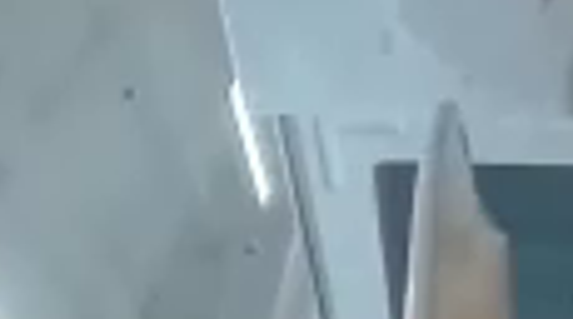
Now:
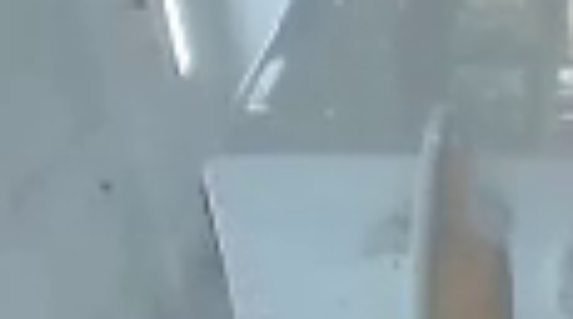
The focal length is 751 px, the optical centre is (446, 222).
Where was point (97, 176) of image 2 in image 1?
[117, 82]
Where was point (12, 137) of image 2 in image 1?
[29, 43]
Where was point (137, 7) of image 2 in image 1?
out of view
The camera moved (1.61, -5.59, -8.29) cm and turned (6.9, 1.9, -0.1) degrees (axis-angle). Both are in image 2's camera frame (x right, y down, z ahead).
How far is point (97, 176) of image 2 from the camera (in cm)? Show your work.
In image 1: (117, 82)
Lens distortion: too large to triangulate
Depth by eye ≈ 518.8 cm
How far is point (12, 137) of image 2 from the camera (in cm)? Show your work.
In image 1: (29, 43)
Lens distortion: too large to triangulate
Depth by eye ≈ 414.5 cm
